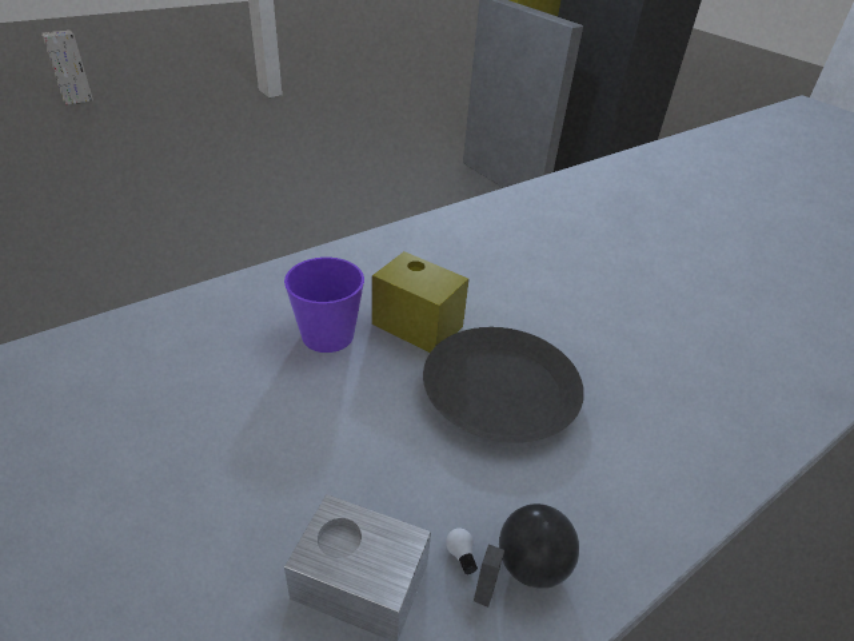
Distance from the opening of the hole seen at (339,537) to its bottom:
1.0 cm
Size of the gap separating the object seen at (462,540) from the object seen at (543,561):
2.0 cm
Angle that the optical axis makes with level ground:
40 degrees
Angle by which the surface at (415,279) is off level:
0 degrees
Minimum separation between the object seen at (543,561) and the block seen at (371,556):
5.6 cm
